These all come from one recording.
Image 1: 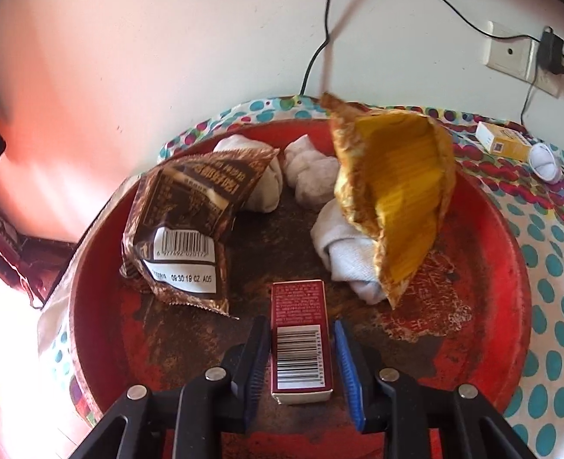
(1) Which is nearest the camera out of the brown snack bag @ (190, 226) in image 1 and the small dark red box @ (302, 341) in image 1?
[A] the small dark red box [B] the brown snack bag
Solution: [A] the small dark red box
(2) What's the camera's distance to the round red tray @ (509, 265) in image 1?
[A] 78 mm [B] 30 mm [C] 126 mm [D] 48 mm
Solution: [C] 126 mm
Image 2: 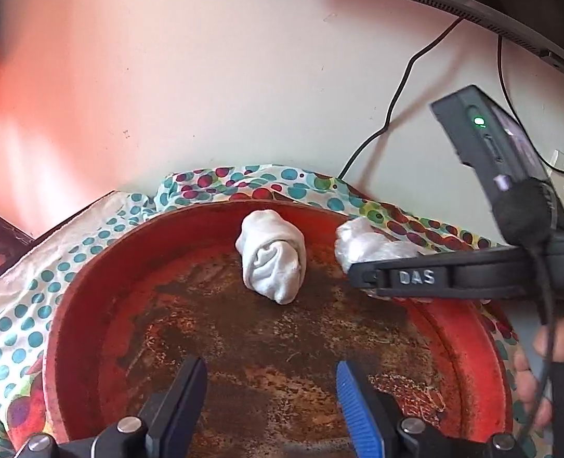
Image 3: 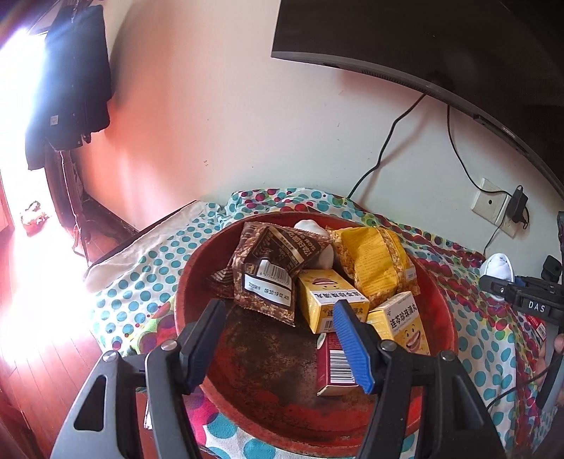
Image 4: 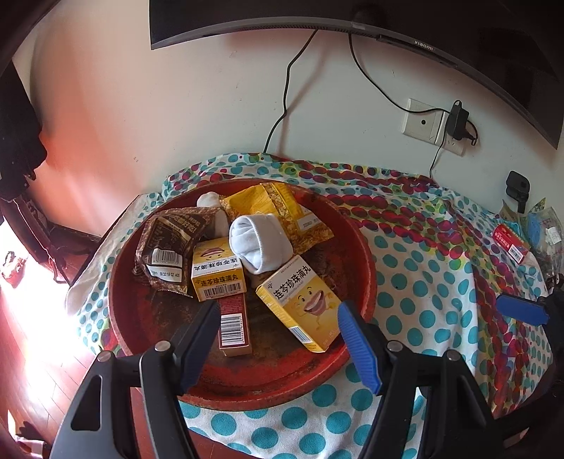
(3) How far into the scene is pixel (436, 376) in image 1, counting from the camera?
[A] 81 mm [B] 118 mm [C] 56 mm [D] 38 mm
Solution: [B] 118 mm
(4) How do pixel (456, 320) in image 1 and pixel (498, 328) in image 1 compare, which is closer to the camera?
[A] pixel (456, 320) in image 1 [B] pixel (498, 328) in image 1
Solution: [B] pixel (498, 328) in image 1
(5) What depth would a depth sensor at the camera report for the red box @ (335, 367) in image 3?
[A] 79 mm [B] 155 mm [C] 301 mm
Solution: [B] 155 mm
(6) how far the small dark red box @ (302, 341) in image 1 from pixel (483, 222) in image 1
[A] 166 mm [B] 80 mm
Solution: [A] 166 mm
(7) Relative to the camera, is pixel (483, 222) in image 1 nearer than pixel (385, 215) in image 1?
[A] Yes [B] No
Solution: [B] No
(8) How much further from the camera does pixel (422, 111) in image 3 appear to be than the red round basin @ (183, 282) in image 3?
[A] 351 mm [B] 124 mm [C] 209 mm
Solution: [B] 124 mm
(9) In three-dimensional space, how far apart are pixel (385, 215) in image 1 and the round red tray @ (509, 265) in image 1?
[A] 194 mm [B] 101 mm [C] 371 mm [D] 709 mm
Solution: [B] 101 mm
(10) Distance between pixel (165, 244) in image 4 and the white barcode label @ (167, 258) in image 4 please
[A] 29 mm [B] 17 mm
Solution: [B] 17 mm
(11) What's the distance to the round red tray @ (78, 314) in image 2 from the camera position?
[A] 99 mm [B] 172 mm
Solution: [B] 172 mm
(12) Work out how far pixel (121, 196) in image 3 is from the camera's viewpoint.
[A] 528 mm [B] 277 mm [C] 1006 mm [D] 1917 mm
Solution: [C] 1006 mm
